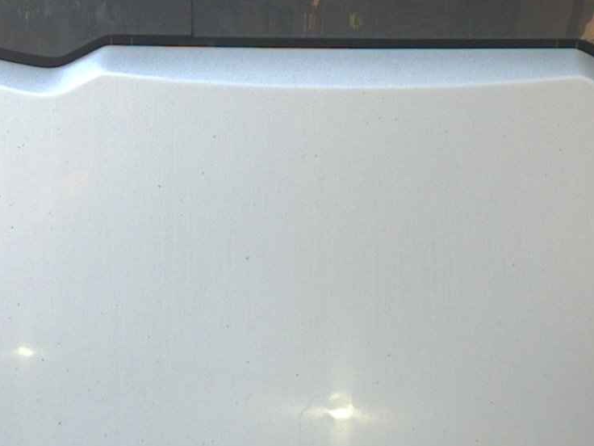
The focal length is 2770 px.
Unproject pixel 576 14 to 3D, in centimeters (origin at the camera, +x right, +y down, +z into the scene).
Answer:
(64, -47, 632)

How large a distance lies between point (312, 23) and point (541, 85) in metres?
0.54

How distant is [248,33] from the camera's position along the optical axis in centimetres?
627

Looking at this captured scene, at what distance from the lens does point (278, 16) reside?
6.29 m

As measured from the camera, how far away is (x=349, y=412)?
6262 mm

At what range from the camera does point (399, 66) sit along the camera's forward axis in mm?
6310

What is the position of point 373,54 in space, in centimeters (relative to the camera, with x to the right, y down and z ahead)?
(17, -38, 629)

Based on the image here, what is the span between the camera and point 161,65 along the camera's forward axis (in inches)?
248

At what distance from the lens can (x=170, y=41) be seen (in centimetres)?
626

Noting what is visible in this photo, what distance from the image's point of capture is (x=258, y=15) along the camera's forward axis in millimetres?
6289

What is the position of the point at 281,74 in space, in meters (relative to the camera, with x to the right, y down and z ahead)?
(-0.04, -0.33, 6.25)

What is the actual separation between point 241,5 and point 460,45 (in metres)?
0.50

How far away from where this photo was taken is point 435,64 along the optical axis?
20.7 ft

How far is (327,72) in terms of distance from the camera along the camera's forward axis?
20.4 ft
